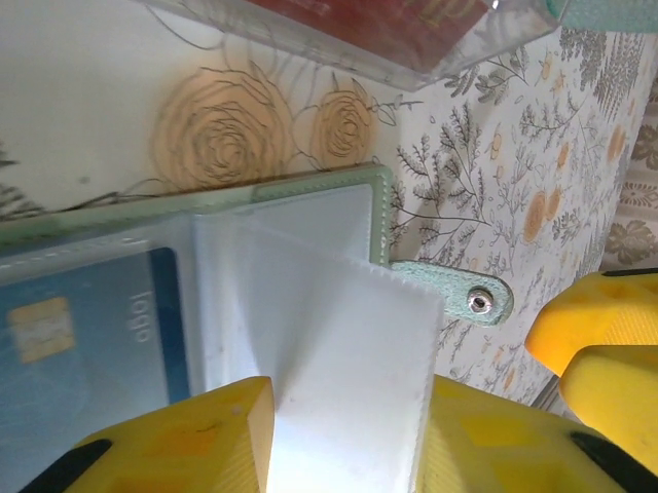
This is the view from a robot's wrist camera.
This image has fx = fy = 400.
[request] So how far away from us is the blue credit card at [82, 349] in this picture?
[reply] 78 millimeters
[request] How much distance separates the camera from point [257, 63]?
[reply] 99 millimeters
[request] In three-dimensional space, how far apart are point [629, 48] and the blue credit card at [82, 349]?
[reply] 477 millimeters
